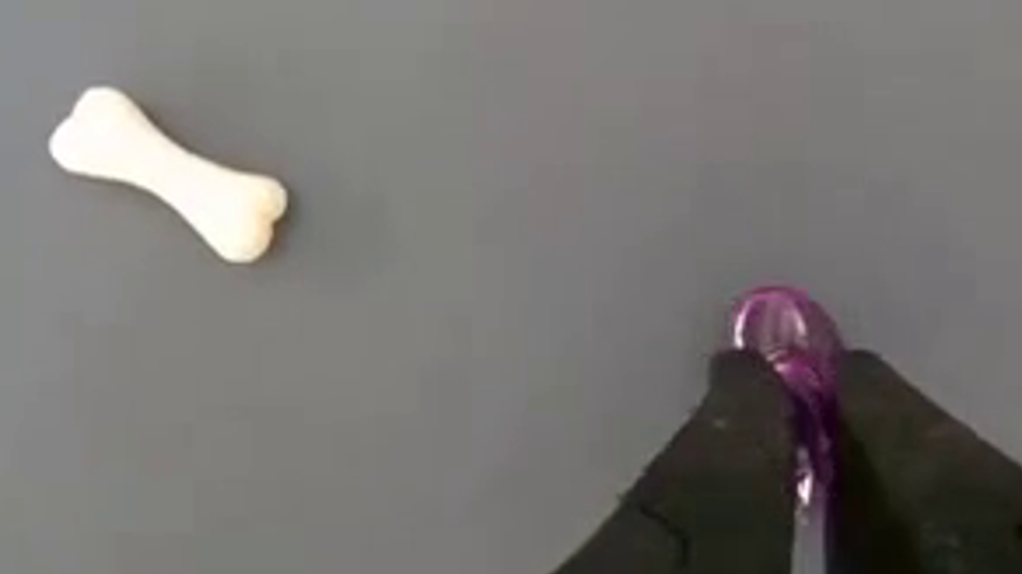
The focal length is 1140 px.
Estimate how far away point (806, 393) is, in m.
0.095
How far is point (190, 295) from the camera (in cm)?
12.6
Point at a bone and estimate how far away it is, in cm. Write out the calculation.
Position in the image: (169, 176)
Edges: (67, 115), (274, 233)
Apparent span = sqrt((274 - 67)^2 + (233 - 115)^2) = 238 px
True span: about 2.6 cm
Distance = focal length * true span / apparent span = 1140 * 2.6 / 238 = 12.5 cm
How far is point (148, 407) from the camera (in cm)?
12.6
